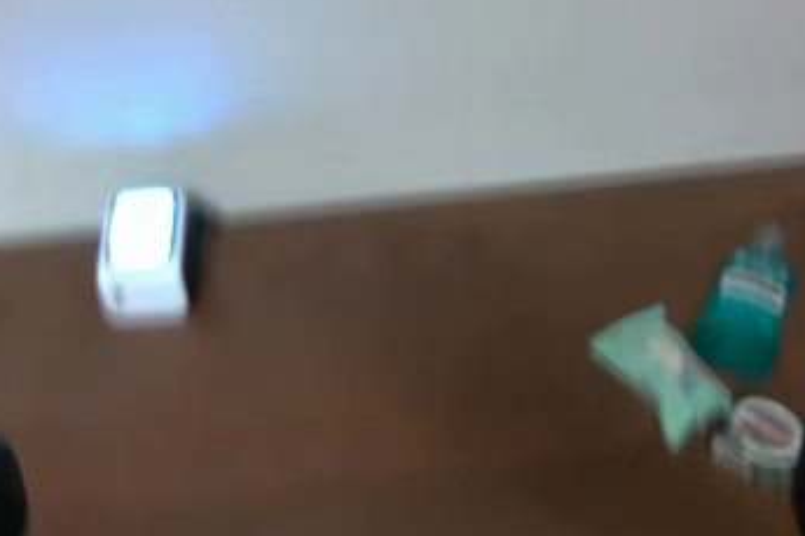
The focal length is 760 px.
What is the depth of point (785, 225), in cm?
85.2
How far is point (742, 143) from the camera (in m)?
0.906
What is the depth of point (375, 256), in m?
0.865
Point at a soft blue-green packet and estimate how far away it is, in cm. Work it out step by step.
Location: (640, 347)
Endpoints: (619, 321), (705, 426)
Apparent span = √((705 - 619)² + (426 - 321)²) = 136 px
Real span ≈ 12.5 cm
Depth = focal length × real span / apparent span = 760 × 12.5 / 136 = 69.9 cm
